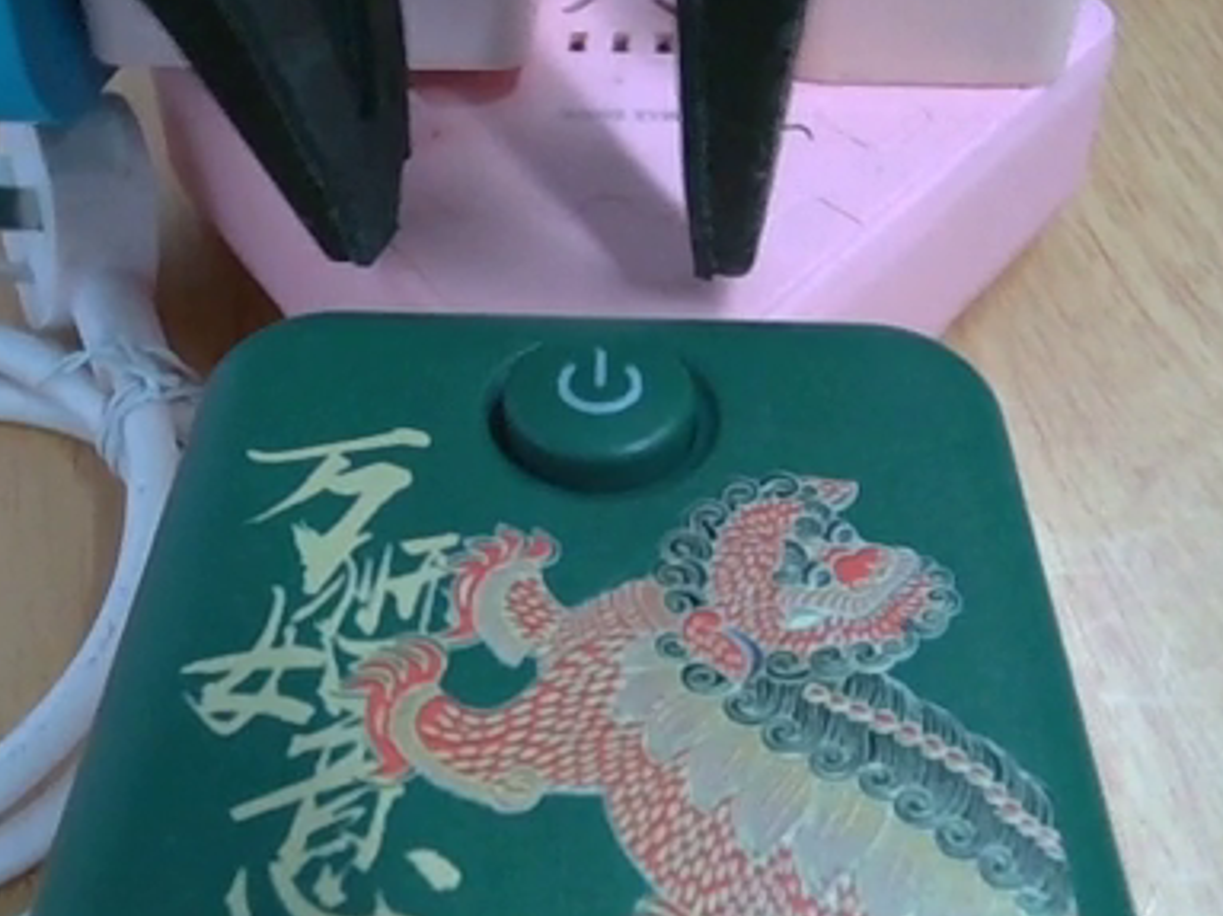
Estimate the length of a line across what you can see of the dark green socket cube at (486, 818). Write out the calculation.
Actual size ≈ 5.4 cm
Edges: (67, 812), (1105, 828)
Size in pixels = √((1105 - 67)² + (828 - 812)²) = 1038 px
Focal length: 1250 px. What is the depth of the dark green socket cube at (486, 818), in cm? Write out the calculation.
Distance = focal length × actual size / size in pixels = 1250 × 5.4 / 1038 = 6.5 cm
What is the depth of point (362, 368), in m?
0.084
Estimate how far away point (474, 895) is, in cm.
6.1
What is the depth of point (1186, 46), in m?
0.234
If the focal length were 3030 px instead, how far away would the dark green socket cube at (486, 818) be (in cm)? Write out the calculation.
Distance = focal length × actual size / size in pixels = 3030 × 5.4 / 1038 = 15.8 cm
